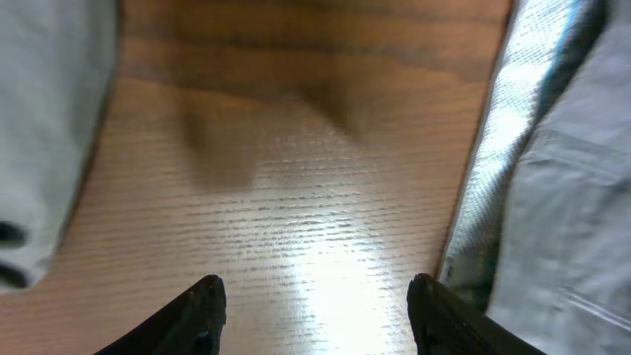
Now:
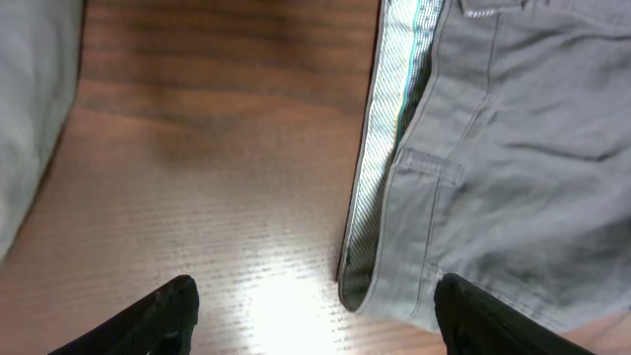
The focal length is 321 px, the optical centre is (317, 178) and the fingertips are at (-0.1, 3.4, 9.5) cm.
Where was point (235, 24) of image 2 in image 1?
out of view
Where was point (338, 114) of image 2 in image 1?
[455, 82]
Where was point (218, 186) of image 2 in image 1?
[292, 177]
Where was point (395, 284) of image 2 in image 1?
[519, 314]
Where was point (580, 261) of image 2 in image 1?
out of view
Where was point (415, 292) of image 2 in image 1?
[542, 324]
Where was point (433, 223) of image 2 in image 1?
[573, 234]
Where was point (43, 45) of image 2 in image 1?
out of view
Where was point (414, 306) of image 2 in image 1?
[539, 342]
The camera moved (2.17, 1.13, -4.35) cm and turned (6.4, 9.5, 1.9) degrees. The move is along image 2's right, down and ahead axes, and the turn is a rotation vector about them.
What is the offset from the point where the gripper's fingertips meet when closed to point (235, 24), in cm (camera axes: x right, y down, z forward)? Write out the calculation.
In image 1: out of view, so can't triangulate
Depth ≈ 16.7 cm
Right of the camera = (x − centre x) × depth ÷ focal length = (235 − 317) × 16.7 ÷ 321 = -4.3 cm
Down from the camera = (y − centre y) × depth ÷ focal length = (24 − 178) × 16.7 ÷ 321 = -8.0 cm
Offset = (right, down, depth) − fingertips = (-4.3, -8.0, 16.7) − (-0.1, 3.4, 9.5) = (-4.2, -11.4, 7.2) cm
Between the fingers? no
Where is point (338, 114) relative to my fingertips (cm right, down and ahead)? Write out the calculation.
In image 1: (455, 82)
Lens distortion: small
Corrected for the turn = (455, 82) rotated by (-6.4, -9.5, -1.9) degrees = (391, 121)
Disparity in x = 391 − 338 = 53 px
Pixels from centre = 391 − 317 = 74 px
Depth = (focal length × move right − pixels from centre × move ahead) ÷ disparity = (321 × 2.17 − 74 × (-4.35)) ÷ 53 = (696.57 − (-321.9)) ÷ 53 = 1018.47 ÷ 53 = 19.2 cm
Right of the camera = (x − centre x) × depth ÷ focal length = (338 − 317) × 19.2 ÷ 321 = 1.3 cm
Down from the camera = (y − centre y) × depth ÷ focal length = (114 − 178) × 19.2 ÷ 321 = -3.8 cm
Offset = (right, down, depth) − fingertips = (1.3, -3.8, 19.2) − (-0.1, 3.4, 9.5) = (1.4, -7.2, 9.7) cm
Between the fingers? no
